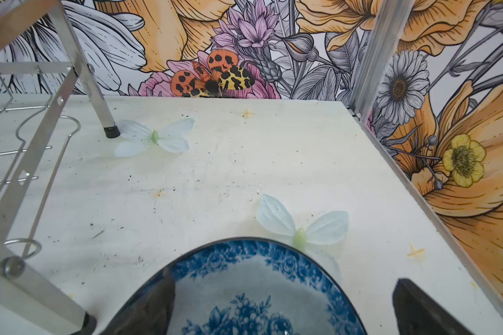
* **the dish rack at pixel column 34, row 307 lateral position vs fingertips:** left by 0.13 m
* **Gripper-view vertical move to the dish rack at pixel column 34, row 307:** down
